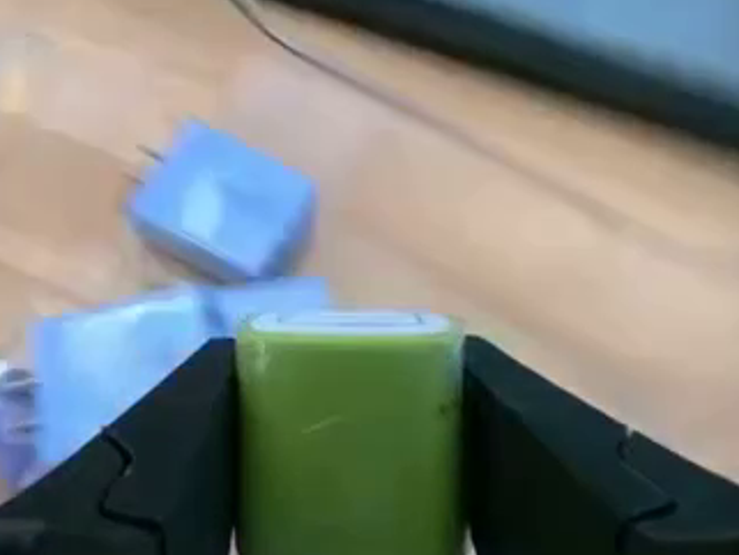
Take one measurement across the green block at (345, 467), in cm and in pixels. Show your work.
Real size ≈ 2.5 cm
Edge pixels: (242, 467), (459, 467)
Size in the image = 459 - 242 = 217 px
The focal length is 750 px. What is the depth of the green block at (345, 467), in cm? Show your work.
Distance = focal length * real size / size in the image = 750 * 2.5 / 217 = 8.6 cm
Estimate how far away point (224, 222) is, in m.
0.274
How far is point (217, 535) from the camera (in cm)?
8.3
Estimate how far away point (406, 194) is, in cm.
31.2
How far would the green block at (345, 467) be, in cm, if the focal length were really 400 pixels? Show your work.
Distance = focal length * real size / size in the image = 400 * 2.5 / 217 = 4.6 cm
